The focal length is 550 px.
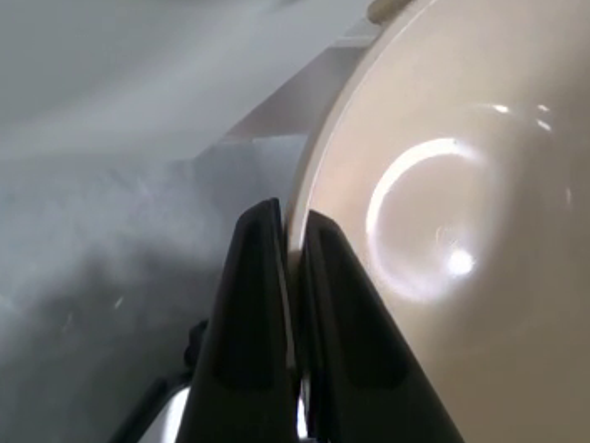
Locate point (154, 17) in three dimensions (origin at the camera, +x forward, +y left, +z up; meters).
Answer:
(0.277, 0.072, 0.104)

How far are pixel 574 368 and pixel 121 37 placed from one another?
25.8 centimetres

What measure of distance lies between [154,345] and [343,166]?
0.64m

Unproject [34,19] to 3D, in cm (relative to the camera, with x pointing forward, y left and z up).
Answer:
(24.8, 12.2, 9.4)

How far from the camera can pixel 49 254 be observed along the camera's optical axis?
0.67 metres

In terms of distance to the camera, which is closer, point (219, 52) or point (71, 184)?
point (219, 52)

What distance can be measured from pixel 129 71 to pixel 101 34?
61mm

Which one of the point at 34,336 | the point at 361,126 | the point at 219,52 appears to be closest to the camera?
the point at 361,126

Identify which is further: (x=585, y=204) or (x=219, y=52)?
(x=219, y=52)

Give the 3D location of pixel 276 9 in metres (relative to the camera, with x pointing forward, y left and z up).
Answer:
(0.298, 0.011, 0.113)

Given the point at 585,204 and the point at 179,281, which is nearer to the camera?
the point at 585,204

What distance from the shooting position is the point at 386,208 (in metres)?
0.17

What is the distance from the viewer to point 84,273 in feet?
2.25

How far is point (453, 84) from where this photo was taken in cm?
15.5

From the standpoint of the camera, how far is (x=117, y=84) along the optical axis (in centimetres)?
36.0

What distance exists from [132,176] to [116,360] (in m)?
0.25

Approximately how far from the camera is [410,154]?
0.16 metres

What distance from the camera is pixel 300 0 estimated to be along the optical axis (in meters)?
0.29

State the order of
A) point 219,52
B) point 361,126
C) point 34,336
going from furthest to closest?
point 34,336 > point 219,52 > point 361,126

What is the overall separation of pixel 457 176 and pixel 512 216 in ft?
0.07

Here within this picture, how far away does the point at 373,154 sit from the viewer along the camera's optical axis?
0.507 feet

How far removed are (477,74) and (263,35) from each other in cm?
20.6

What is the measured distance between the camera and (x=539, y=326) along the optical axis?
17.4cm
